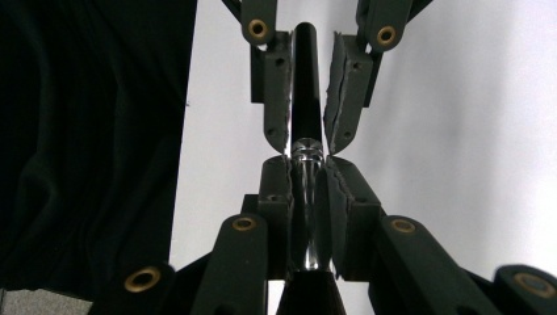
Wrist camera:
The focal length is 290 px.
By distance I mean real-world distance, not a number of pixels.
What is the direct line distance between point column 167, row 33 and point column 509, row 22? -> 272 millimeters
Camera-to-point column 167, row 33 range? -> 274 millimeters
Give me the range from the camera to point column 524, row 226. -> 175 millimeters
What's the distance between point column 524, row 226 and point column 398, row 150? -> 89 millimeters
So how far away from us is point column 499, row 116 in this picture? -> 178 millimeters
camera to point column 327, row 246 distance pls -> 81 millimeters
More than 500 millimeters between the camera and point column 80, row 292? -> no
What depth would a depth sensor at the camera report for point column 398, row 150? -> 182 millimeters
